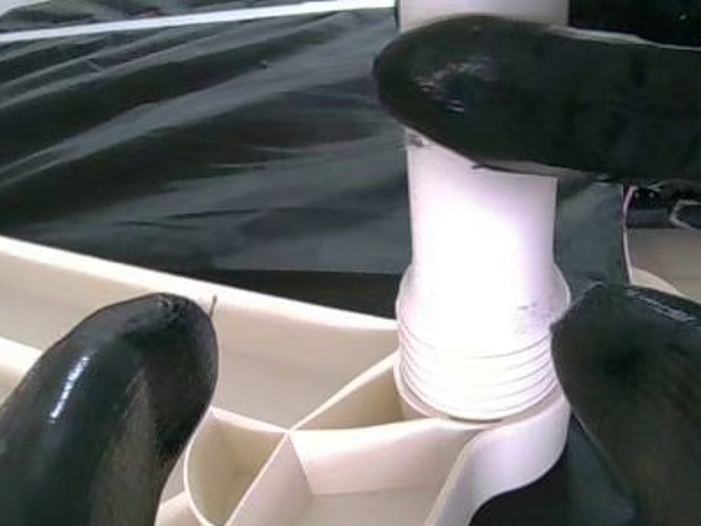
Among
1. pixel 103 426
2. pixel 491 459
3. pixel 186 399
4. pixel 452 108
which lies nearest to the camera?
pixel 103 426

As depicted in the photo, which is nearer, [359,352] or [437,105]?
[437,105]

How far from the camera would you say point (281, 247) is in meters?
0.365

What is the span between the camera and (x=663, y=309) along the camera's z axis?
3.26 inches

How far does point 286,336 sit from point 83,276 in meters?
0.114

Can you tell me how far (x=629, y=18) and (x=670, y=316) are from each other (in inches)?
4.98

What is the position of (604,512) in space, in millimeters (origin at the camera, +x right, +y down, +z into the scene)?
(80, 79, 226)

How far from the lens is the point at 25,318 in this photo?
32.9cm

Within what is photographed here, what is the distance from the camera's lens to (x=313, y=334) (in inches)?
10.46

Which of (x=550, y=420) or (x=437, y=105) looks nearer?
(x=437, y=105)

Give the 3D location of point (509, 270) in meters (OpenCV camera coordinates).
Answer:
(0.043, 0.002, 0.194)

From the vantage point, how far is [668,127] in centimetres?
14.4

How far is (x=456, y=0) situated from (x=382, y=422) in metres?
0.140

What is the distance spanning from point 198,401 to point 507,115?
0.088m

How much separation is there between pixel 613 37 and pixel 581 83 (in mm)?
10

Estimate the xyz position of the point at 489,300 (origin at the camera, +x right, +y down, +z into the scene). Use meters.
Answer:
(0.039, 0.010, 0.200)

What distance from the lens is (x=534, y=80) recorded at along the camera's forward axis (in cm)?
14.3

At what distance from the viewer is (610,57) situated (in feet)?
0.458

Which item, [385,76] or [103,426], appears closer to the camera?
[103,426]

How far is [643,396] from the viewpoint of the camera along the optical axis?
8.1 cm

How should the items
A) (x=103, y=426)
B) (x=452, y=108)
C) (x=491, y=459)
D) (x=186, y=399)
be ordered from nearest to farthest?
(x=103, y=426)
(x=186, y=399)
(x=452, y=108)
(x=491, y=459)

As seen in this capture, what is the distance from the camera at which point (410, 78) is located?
0.492ft

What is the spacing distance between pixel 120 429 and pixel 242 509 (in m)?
0.152
